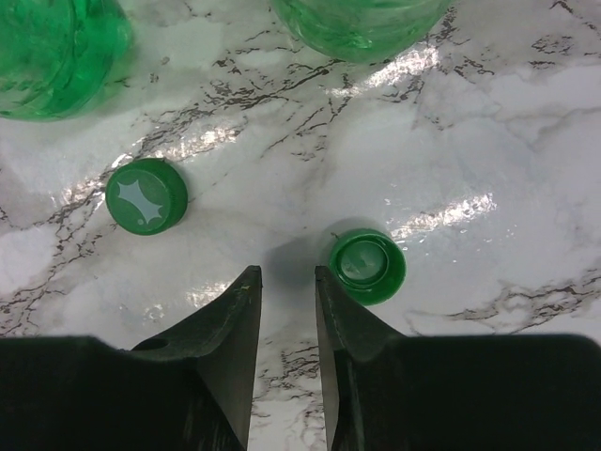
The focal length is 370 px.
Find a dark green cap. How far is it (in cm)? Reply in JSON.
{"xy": [146, 193], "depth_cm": 14.0}
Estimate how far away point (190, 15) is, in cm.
13.6
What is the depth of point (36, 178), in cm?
15.4
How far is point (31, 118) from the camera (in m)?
0.119
